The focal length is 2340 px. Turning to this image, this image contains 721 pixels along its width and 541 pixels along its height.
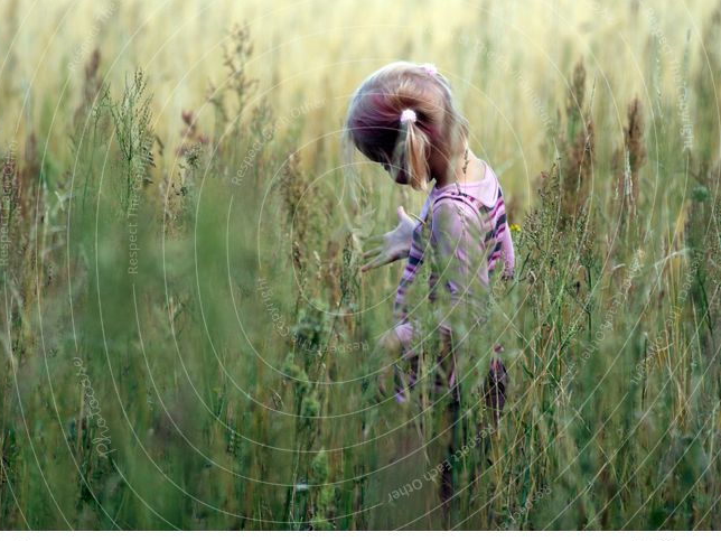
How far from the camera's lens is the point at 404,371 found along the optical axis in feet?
15.6

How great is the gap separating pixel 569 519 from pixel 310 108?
1.71 meters

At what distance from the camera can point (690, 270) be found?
200 inches

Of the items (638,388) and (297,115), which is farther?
(297,115)

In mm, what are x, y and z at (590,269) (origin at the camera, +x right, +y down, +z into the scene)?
(479, -2, 4875)

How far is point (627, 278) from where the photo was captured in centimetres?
512

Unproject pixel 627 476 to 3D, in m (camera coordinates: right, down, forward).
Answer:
(0.55, 0.42, 4.80)

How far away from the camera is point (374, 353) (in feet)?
15.5

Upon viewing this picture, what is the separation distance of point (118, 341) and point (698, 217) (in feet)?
4.48

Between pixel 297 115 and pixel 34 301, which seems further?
pixel 297 115

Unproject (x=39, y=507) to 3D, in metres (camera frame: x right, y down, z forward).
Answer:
(-0.62, 0.46, 4.56)

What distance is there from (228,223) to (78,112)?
0.60 meters

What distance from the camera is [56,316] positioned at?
4.81 metres

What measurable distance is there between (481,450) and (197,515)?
1.87 ft

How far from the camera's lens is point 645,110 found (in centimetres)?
575

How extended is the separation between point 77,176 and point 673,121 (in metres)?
1.45

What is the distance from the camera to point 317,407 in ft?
14.7

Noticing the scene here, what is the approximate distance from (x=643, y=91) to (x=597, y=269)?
41.1 inches

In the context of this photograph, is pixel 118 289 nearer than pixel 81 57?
Yes

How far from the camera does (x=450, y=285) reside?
4617 mm

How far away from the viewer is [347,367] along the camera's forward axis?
4.74 meters
